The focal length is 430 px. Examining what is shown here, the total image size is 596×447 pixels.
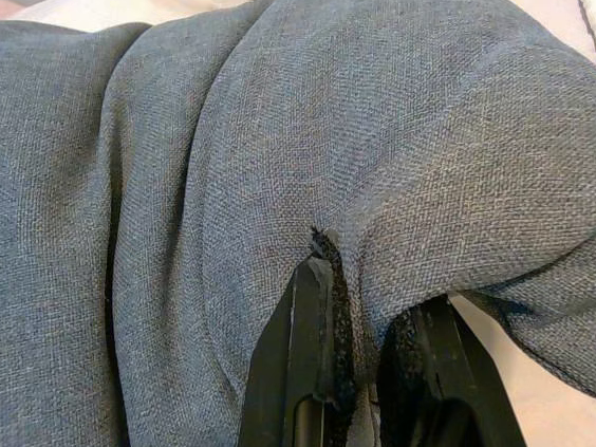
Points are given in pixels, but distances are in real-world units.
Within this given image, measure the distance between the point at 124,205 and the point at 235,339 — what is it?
0.05m

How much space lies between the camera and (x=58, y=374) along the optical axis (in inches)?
3.83

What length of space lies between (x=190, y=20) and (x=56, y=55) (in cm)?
4.8

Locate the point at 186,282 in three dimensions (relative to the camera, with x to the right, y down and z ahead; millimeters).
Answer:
(-30, 16, 116)

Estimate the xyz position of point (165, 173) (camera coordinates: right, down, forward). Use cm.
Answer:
(-3.8, -1.4, 12.3)

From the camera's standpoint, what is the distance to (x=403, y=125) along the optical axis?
96 millimetres

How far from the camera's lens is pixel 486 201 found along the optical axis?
7.6cm

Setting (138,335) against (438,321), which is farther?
(138,335)

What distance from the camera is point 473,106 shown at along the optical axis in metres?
0.09

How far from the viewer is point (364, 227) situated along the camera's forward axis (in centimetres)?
8.3

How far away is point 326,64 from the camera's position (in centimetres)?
12.2

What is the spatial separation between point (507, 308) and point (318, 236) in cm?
4.4

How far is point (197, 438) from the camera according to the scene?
0.10 metres

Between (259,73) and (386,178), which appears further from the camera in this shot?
(259,73)

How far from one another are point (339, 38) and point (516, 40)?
1.91 inches

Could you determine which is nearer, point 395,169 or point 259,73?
point 395,169

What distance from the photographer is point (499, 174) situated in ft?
0.25

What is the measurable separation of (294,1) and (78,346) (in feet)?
0.41

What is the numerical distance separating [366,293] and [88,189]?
8.4 centimetres

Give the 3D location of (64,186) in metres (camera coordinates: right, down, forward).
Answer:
(-0.062, -0.010, 0.116)

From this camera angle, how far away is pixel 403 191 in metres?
0.08
